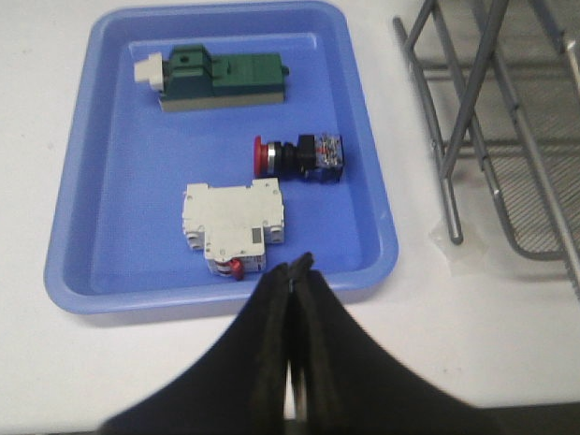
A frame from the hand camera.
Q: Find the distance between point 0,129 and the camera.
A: approx. 17.1 inches
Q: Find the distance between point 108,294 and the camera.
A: approx. 14.0 inches
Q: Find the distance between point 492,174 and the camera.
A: approx. 12.9 inches
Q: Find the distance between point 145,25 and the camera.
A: approx. 18.6 inches
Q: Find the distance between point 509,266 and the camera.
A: approx. 14.7 inches
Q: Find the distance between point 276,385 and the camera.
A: approx. 3.0 inches
